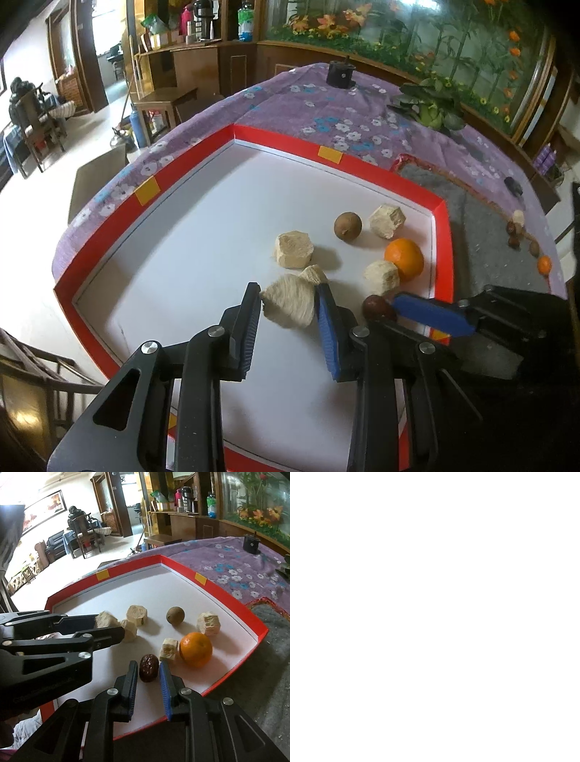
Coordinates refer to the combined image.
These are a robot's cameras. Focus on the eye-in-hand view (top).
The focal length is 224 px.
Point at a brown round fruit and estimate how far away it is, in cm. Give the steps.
Pixel: (348, 225)
Endpoints: (338, 216), (358, 236)
Span in pixels = sqrt((358 - 338)**2 + (236 - 216)**2) = 28 px
True span ~ 2.2 cm
Distance from the camera = focal length * true span / span in pixels = 224 * 2.2 / 28 = 17.6 cm
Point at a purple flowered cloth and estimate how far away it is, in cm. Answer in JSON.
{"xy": [326, 109], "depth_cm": 34.9}
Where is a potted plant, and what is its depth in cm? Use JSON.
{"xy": [431, 105], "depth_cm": 33.5}
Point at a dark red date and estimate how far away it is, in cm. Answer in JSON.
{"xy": [377, 307], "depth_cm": 12.9}
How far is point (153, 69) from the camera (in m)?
1.243
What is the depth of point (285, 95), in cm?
36.8
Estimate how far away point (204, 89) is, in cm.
123.0
